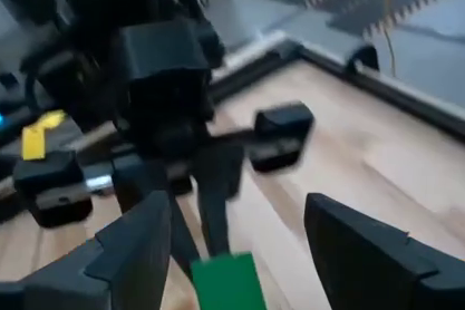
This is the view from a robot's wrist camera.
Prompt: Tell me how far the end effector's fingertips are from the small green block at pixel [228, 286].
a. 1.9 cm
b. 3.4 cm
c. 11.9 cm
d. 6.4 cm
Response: d

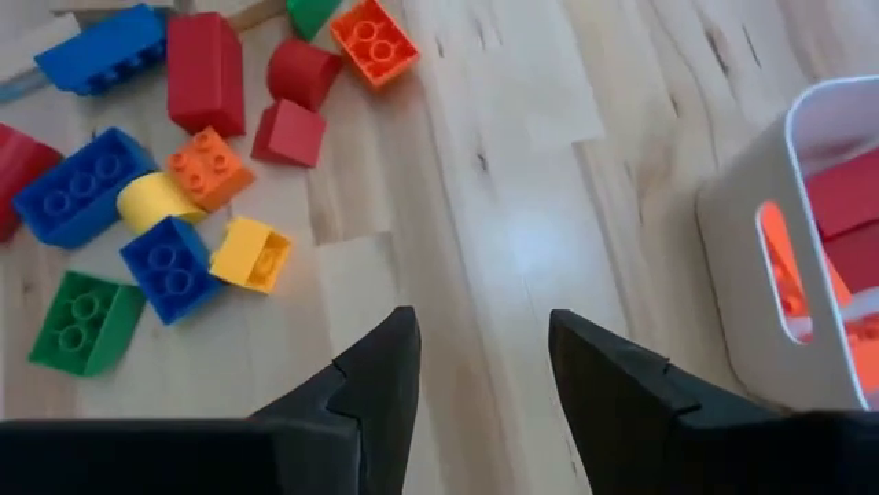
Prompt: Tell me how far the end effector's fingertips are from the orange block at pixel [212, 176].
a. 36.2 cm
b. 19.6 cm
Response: b

